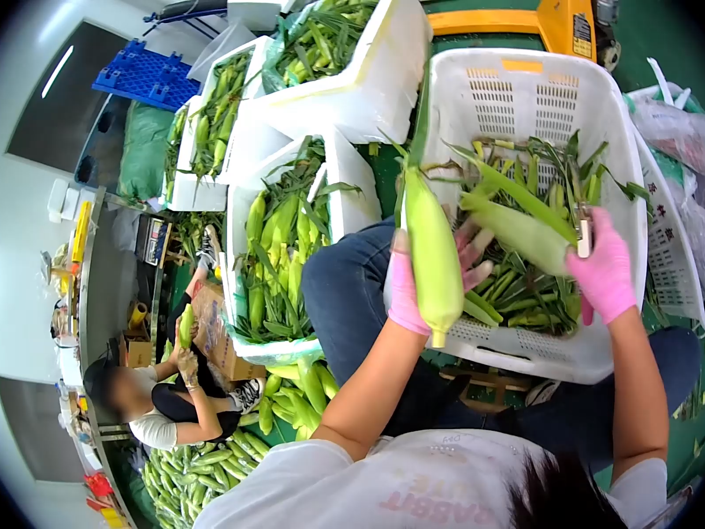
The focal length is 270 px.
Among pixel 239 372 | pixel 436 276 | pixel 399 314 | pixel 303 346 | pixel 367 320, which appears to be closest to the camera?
pixel 436 276

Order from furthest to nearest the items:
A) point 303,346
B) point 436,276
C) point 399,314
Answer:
1. point 303,346
2. point 399,314
3. point 436,276

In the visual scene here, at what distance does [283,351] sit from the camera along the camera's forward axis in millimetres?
645

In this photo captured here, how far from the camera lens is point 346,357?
43.4 centimetres

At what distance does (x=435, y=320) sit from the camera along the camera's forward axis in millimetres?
299

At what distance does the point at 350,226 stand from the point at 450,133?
0.371 m

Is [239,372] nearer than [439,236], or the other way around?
[439,236]

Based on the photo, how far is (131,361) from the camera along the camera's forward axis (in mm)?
1389

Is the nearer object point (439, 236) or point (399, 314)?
point (439, 236)

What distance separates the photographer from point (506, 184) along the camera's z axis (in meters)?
0.274

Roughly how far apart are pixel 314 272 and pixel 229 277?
47.9 centimetres

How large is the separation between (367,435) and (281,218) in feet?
2.248

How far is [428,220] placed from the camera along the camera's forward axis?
1.041 ft

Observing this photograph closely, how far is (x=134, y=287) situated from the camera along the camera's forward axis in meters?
1.994

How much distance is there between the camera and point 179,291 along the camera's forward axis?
1745mm

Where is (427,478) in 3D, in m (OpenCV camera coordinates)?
(0.068, 0.193, 0.180)

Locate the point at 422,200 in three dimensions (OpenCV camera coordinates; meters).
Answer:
(0.088, -0.080, 0.327)

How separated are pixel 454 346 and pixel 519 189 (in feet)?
0.874

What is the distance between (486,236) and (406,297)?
0.435 feet

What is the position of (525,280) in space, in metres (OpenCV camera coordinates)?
(0.428, 0.042, 0.570)

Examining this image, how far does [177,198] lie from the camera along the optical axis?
43.17 inches

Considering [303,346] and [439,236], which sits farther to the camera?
[303,346]

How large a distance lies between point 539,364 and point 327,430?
33.7 cm
